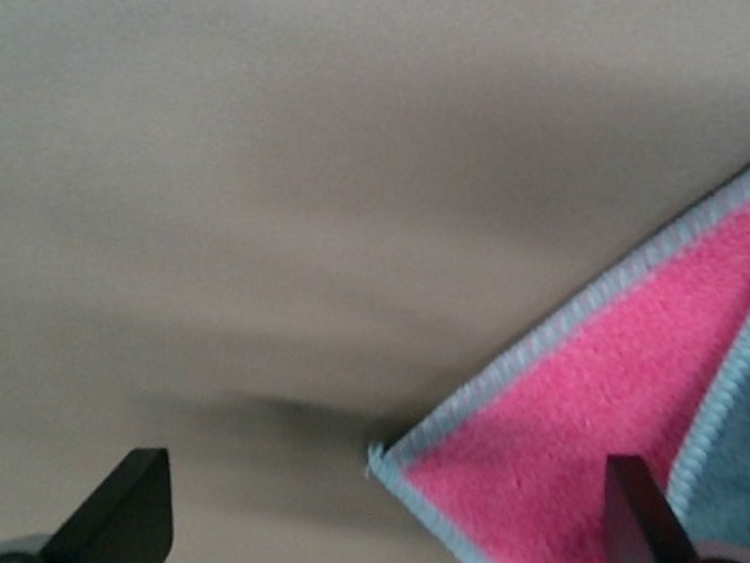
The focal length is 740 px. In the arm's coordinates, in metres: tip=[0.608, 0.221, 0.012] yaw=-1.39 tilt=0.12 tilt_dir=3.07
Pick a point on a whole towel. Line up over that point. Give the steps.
Whole towel: pixel (500, 472)
Where the gripper would land: (399, 435)
Gap right in the picture ≈ 0.024 m
Gap up in the picture ≈ -0.011 m
Picture right, in the arm's axes = (cos(yaw), sin(yaw)) = (cos(-1.39), sin(-1.39)) = (0.180, -0.984)
Picture up, in the arm's axes = (-sin(yaw), cos(yaw)) = (0.984, 0.180)
Move = gap right × picture right + gap up × picture up = 0.024 × (0.180, -0.984) + (-0.011) × (0.984, 0.180) = (-0.007, -0.026) m
Goal = tip + move = (0.608, 0.221) + (-0.007, -0.026) = (0.601, 0.195) m
Distance to move = √((-0.007)² + (-0.026)²) = 0.027 m
Lined up before the move (within 0.02 m)? 0.027 ≥ 0.02, so no
